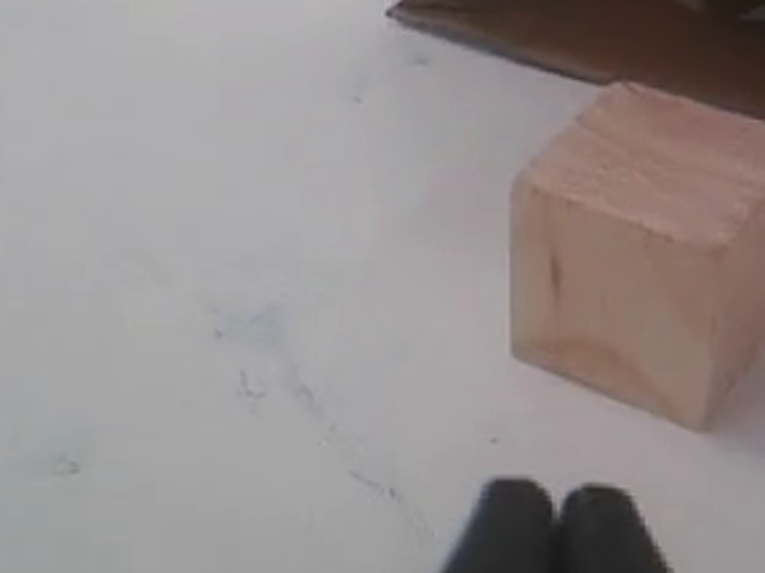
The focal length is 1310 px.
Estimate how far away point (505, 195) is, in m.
0.429
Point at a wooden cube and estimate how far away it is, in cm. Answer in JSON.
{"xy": [657, 217], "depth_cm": 32.1}
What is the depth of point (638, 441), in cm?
34.2
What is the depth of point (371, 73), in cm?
48.9
